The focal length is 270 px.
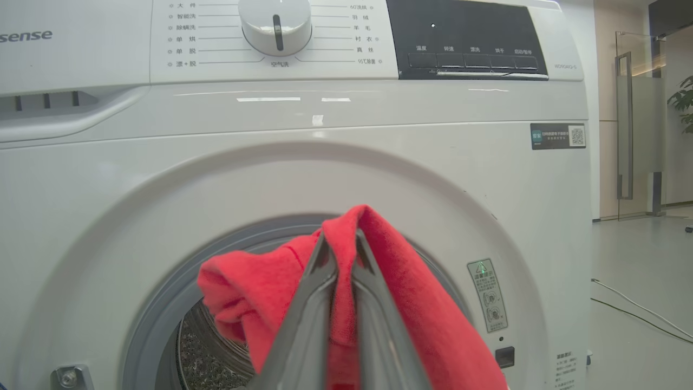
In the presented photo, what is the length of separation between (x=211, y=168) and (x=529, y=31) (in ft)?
0.956

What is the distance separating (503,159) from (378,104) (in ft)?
0.380

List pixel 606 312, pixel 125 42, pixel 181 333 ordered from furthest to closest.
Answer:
pixel 606 312 > pixel 181 333 > pixel 125 42

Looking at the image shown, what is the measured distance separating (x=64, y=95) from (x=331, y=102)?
0.609 feet

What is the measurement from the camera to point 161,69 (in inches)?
6.85

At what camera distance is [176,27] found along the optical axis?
17.7cm

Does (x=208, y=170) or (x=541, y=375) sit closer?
(x=208, y=170)

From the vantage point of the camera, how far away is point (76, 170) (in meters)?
0.170

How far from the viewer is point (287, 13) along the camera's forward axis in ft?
0.578

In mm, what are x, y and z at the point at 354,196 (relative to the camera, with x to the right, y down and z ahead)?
(6, -10, 214)

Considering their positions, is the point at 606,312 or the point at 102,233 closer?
the point at 102,233

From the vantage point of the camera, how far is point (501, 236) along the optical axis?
0.761 ft

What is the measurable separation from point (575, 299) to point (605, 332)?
1160 millimetres

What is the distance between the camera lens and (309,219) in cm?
21.0

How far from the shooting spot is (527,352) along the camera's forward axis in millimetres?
257

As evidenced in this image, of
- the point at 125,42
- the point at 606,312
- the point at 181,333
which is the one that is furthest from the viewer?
the point at 606,312

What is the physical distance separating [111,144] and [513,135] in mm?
306

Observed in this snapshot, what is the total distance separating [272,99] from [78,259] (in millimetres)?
182

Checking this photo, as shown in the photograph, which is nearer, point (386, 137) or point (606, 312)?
point (386, 137)

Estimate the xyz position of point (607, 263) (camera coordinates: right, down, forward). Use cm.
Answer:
(171.3, 35.4, 166.5)

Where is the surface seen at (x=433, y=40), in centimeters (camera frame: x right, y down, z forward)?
(6.9, -13.5, 20.6)

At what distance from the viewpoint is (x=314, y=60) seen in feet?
0.622

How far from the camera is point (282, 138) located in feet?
0.630
